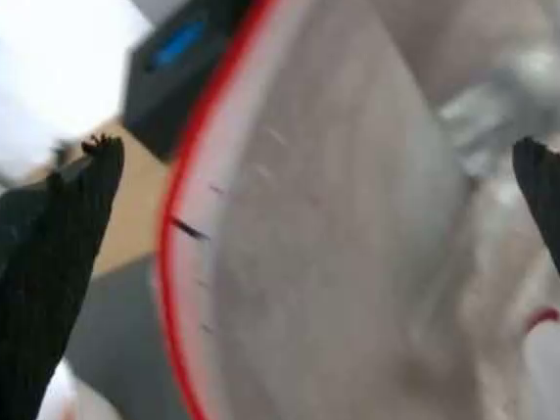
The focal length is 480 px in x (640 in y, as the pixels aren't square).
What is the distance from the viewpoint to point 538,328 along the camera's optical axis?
352 mm

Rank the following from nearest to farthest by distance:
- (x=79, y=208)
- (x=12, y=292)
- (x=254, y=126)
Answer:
(x=12, y=292), (x=79, y=208), (x=254, y=126)

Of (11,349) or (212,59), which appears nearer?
(11,349)

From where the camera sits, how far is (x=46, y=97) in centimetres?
89.9

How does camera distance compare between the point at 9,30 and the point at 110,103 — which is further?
the point at 110,103

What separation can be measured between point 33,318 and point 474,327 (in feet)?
1.15

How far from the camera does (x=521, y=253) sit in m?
0.37

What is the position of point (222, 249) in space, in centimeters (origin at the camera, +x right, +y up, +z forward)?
(-2.7, -1.4, 23.1)

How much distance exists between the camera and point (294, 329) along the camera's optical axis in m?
0.26

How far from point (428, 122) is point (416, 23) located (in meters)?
0.07

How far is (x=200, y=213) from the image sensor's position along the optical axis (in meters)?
0.22

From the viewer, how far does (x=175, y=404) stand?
0.57m

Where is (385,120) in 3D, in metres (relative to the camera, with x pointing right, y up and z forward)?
(0.067, 0.043, 0.301)

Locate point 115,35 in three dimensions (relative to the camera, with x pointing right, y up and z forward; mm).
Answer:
(-279, 222, 792)

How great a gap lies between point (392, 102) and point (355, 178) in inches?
1.80

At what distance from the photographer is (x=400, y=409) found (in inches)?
12.43

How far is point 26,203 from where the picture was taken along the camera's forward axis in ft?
0.29

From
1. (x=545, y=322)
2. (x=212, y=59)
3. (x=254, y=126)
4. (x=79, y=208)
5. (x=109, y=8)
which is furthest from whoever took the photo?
(x=109, y=8)

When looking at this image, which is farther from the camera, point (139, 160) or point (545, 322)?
point (139, 160)

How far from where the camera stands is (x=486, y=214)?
38.8cm

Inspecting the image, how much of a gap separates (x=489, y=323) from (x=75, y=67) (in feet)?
2.46

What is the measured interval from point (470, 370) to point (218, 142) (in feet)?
0.81

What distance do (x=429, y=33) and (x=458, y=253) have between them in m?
0.15
